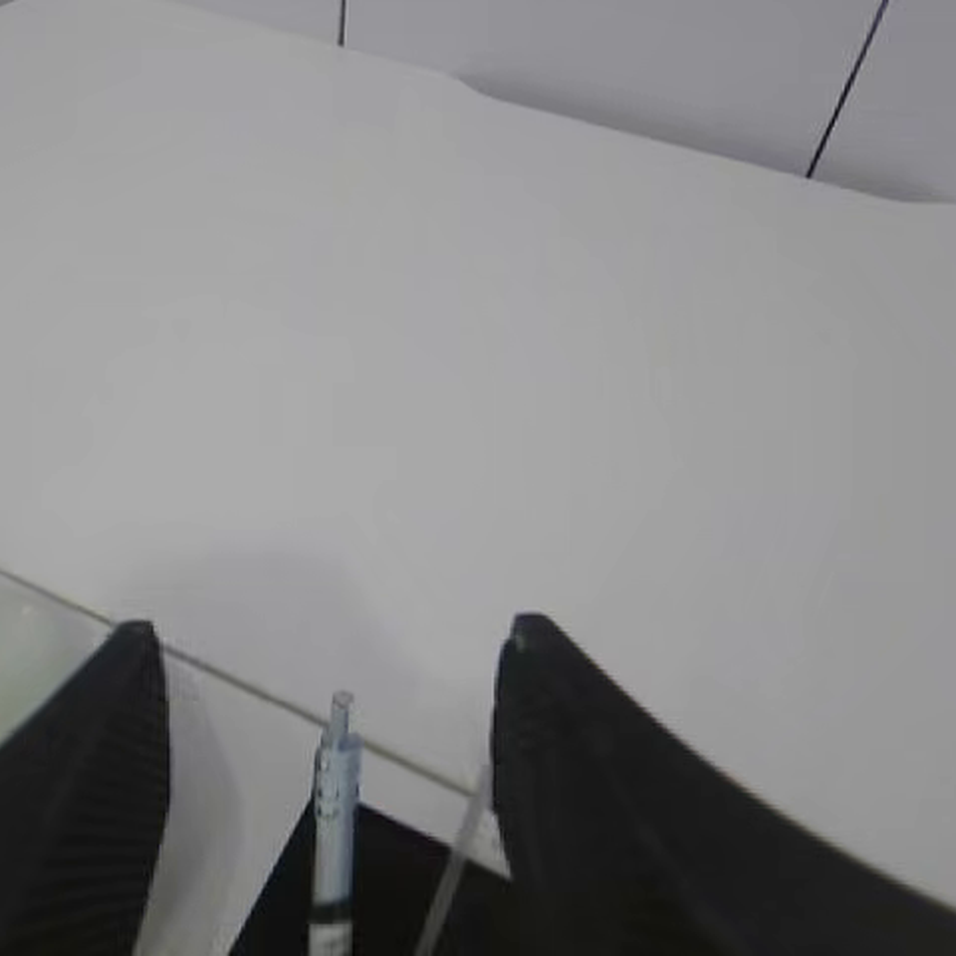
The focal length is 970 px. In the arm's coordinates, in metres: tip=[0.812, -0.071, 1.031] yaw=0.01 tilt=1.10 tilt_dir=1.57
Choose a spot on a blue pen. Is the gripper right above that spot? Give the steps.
Blue pen: at (333, 817)
Where the gripper would land: (302, 936)
Error right in the picture ≈ 0.007 m
Error up in the picture ≈ 0.023 m
Picture right, in the arm's axes = (cos(yaw), sin(yaw)) = (cos(0.01), sin(0.01)) = (1.000, 0.010)
Picture up, in the arm's axes = (-sin(yaw), cos(yaw)) = (-0.010, 1.000)
Move = error right · picture right + error up · picture up = 0.007 · (1.000, 0.010) + 0.023 · (-0.010, 1.000) = (0.007, 0.023) m
New position = tip + move = (0.812, -0.071) + (0.007, 0.023) = (0.819, -0.048) m
Length of the move = √(0.007² + 0.023²) = 0.024 m
Lined up (within 0.02 m)? 0.024 ≥ 0.02, so no
